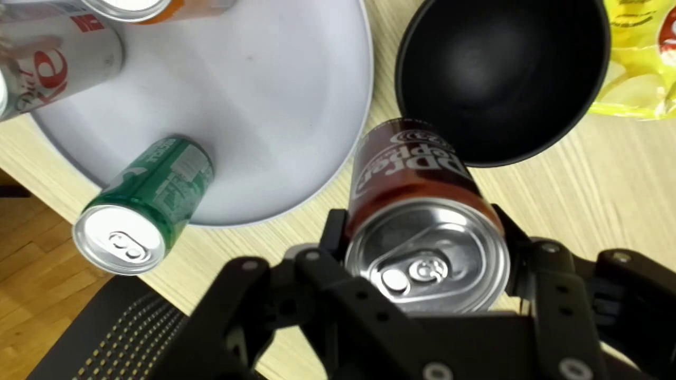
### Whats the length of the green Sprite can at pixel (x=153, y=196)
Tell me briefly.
I'd say 0.111 metres.

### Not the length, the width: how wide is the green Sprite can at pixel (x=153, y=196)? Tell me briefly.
0.055 metres or so.

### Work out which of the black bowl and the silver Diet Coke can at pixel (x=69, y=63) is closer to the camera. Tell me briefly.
The silver Diet Coke can is nearer.

